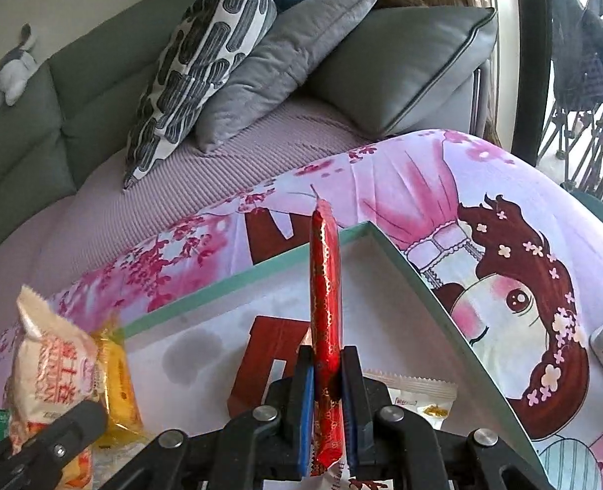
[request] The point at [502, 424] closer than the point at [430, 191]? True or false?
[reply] true
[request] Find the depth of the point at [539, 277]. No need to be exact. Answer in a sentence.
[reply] In camera coordinates, the point at [539, 277] has a depth of 18 cm.
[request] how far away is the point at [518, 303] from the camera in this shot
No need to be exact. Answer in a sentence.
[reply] Along the camera's viewing axis, the point at [518, 303] is 18 cm out.
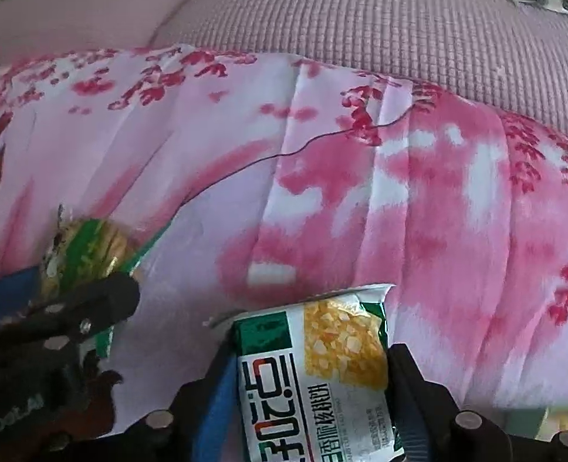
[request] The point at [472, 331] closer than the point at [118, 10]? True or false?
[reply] true
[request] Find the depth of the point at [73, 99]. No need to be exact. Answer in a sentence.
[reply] In camera coordinates, the point at [73, 99] has a depth of 23 cm.
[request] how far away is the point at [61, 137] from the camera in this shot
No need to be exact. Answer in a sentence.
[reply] Along the camera's viewing axis, the point at [61, 137] is 21 cm out.
